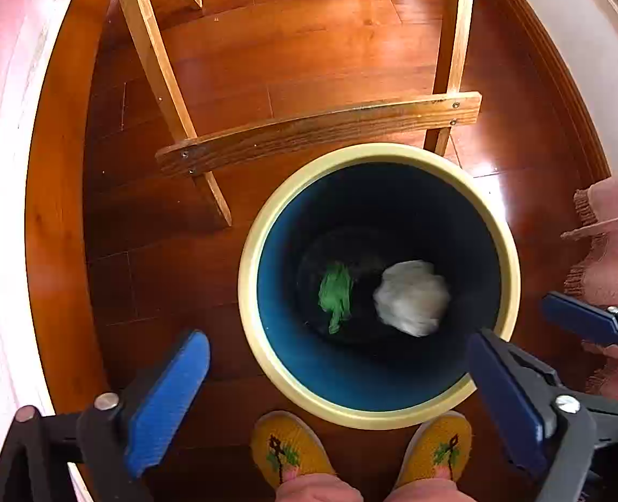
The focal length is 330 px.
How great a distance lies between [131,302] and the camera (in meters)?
0.507

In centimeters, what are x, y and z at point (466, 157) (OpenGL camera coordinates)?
(27.4, 16.3, -51.7)

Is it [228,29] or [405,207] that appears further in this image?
[228,29]

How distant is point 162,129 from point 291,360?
479mm

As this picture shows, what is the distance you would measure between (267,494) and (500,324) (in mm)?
493

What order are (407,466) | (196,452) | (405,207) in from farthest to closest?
(196,452) → (407,466) → (405,207)

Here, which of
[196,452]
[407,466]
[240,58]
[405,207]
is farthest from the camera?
[240,58]

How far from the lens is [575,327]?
137 mm

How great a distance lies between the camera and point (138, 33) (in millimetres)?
242

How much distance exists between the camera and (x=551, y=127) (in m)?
0.524

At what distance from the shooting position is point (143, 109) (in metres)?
0.542

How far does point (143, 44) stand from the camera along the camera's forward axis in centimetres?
25.3

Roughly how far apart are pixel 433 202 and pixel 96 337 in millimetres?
430

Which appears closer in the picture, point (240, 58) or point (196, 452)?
point (196, 452)

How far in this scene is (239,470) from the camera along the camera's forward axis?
47.6 centimetres

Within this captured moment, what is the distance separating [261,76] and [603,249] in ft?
2.226

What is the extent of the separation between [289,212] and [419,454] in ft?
1.383

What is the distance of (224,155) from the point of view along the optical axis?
1.222ft

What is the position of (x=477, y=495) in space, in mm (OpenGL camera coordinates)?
(317, -487, -457)

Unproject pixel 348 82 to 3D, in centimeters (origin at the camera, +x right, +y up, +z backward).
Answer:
(6.8, 30.2, -54.0)

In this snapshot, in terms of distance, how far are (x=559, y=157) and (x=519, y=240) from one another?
0.225m

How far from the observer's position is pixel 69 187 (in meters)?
0.339

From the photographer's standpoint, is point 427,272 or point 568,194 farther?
point 568,194
